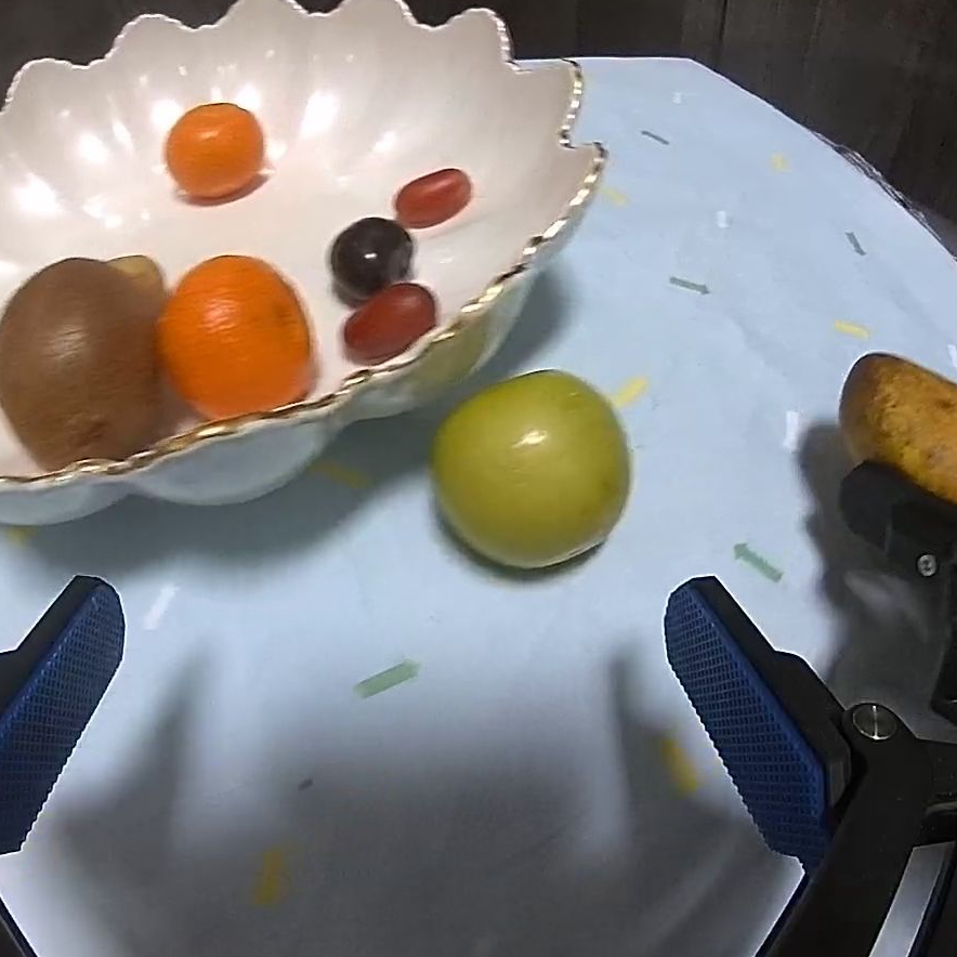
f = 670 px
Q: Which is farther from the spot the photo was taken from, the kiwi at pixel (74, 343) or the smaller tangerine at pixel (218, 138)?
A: smaller tangerine
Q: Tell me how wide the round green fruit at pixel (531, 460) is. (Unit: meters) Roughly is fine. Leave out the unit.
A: 0.05
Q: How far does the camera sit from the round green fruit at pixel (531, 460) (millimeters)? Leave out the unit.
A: 140
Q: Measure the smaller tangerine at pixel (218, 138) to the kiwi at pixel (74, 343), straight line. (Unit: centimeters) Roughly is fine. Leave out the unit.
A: 14
